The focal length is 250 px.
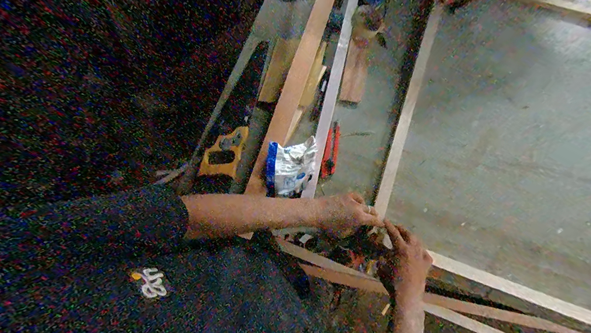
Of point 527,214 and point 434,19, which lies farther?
point 434,19

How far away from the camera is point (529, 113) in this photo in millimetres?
648

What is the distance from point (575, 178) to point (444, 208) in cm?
32.2

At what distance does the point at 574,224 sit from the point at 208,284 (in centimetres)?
78.5

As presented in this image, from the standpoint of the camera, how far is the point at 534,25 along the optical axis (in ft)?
2.348

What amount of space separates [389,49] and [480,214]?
0.481 m

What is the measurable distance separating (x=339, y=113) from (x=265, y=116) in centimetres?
18.7

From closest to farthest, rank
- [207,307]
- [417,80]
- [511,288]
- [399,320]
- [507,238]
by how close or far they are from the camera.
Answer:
[207,307] → [399,320] → [511,288] → [507,238] → [417,80]

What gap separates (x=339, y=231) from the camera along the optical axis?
0.486m

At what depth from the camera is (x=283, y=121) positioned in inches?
24.14

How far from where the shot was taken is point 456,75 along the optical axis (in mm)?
682

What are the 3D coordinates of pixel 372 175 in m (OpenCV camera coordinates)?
(0.182, 0.021, 0.602)

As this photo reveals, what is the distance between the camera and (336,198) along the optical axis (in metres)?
0.508

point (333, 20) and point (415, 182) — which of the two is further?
point (333, 20)

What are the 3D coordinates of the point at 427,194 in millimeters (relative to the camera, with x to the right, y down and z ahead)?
(311, 67, 601)

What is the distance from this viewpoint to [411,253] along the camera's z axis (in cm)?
50.6

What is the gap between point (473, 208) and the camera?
594 millimetres

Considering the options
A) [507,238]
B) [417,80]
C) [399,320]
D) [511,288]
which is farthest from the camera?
[417,80]

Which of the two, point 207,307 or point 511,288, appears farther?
point 511,288

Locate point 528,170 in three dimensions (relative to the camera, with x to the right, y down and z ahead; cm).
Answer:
(56.1, 0.9, 61.2)

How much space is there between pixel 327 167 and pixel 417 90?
314 millimetres

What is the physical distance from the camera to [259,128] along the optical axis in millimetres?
643

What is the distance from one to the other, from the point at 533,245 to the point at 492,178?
0.164 m
